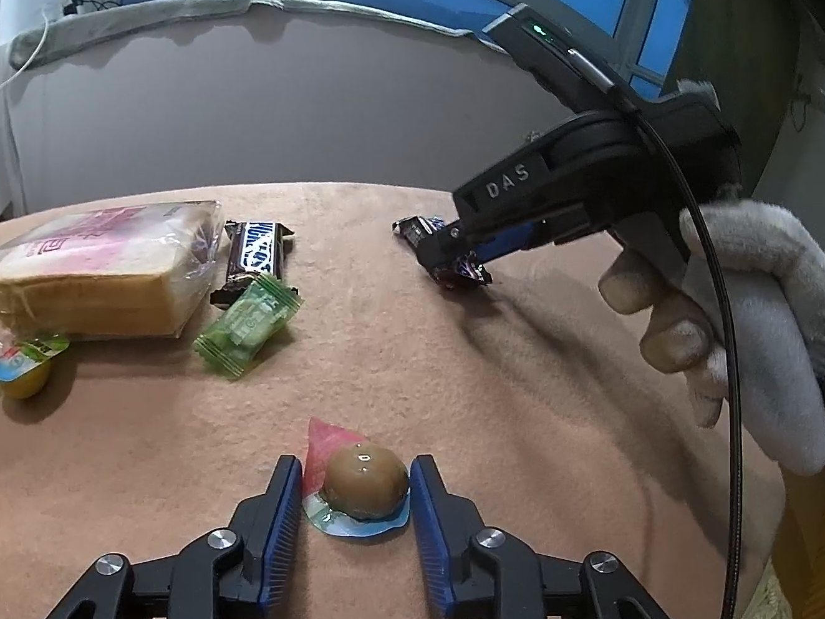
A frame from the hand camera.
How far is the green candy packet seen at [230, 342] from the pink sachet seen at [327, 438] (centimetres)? Around 5.6 centimetres.
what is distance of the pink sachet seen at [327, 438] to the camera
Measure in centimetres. About 14.0 centimetres.
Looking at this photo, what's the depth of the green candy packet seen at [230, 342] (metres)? It's 0.153 metres away.
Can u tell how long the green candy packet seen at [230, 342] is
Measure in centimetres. It measures roughly 4.7 centimetres.
